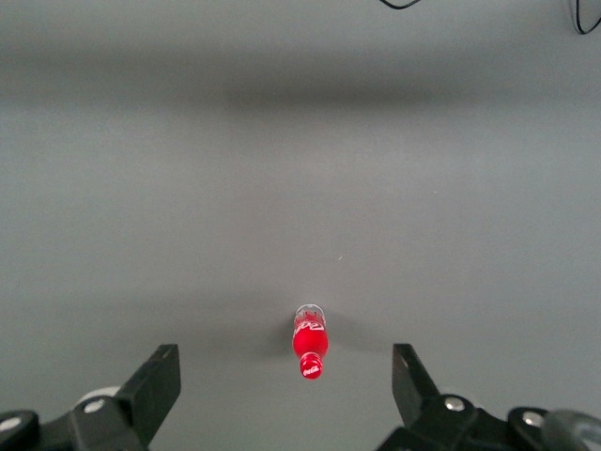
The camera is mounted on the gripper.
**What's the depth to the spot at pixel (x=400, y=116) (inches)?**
about 24.0 inches

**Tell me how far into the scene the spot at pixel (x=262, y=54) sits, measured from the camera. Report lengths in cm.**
about 59.7 centimeters

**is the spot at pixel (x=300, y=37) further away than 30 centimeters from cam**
yes

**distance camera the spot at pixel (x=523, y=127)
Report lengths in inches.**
about 24.0 inches

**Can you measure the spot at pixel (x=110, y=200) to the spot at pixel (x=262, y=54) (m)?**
about 0.345 meters

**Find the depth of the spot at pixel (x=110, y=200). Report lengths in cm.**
about 62.1 centimeters

